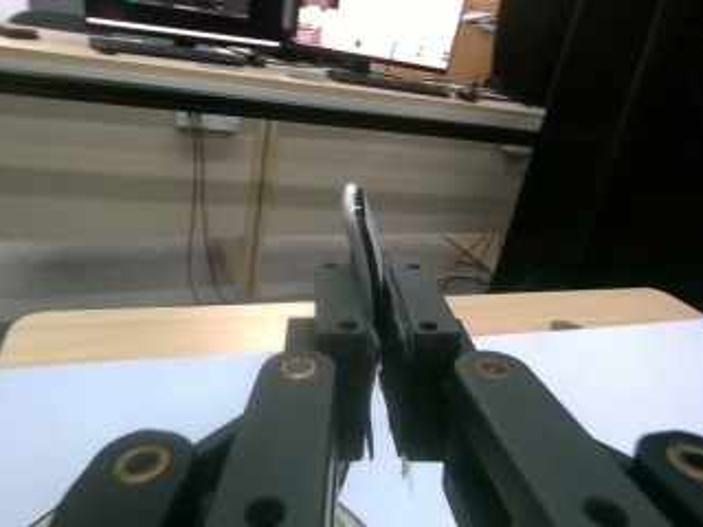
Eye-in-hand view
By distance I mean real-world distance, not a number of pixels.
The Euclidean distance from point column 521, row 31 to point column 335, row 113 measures 1231 millimeters.
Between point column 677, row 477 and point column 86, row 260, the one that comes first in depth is point column 677, row 477.
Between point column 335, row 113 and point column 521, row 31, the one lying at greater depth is point column 521, row 31.
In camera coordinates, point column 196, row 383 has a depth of 328 millimeters.
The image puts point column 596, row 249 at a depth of 1510 millimeters.
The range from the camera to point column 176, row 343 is 390 millimeters.
